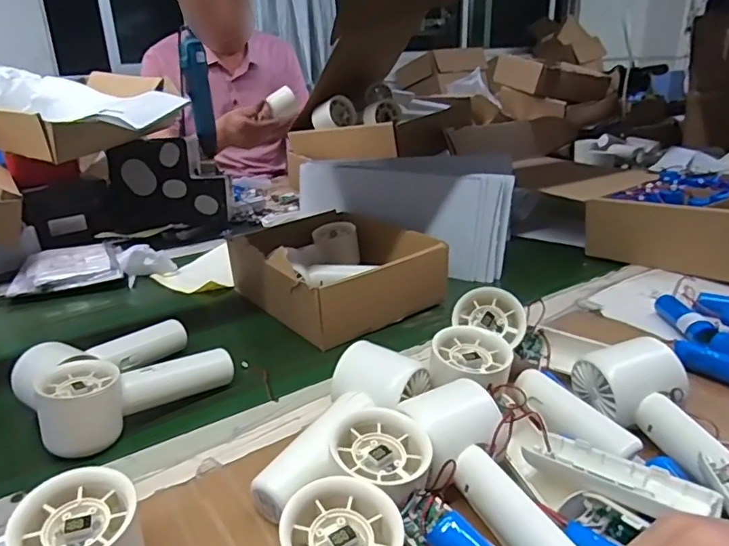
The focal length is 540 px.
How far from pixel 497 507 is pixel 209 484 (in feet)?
0.592

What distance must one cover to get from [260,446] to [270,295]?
227 mm

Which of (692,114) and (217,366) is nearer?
(217,366)

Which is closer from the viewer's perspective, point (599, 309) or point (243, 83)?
point (599, 309)

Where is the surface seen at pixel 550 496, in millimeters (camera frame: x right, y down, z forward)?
(111, 135, 329)

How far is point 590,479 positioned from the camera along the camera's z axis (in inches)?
11.88

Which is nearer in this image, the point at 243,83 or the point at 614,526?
the point at 614,526

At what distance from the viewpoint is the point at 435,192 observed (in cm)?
67.0

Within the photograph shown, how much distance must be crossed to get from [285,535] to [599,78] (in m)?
1.367

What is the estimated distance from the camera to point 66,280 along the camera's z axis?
0.667 metres

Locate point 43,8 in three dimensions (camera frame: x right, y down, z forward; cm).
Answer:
(-142.8, -117.6, 231.4)

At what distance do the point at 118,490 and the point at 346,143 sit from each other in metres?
0.693

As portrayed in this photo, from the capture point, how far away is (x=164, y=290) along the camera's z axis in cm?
69.6

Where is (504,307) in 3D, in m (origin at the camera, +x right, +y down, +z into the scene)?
(0.114, 0.028, 0.448)

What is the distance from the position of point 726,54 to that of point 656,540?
1.247m

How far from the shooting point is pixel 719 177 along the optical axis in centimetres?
77.7

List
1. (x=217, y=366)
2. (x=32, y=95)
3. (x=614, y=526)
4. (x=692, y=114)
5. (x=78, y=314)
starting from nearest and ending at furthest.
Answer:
1. (x=614, y=526)
2. (x=217, y=366)
3. (x=78, y=314)
4. (x=32, y=95)
5. (x=692, y=114)

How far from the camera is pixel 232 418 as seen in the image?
1.356ft

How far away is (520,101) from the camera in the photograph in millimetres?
1314

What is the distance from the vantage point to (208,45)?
1.309 meters

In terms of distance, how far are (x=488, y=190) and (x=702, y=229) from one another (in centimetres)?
23.7

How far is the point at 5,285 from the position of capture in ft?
2.212

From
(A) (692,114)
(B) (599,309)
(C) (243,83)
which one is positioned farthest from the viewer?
(C) (243,83)
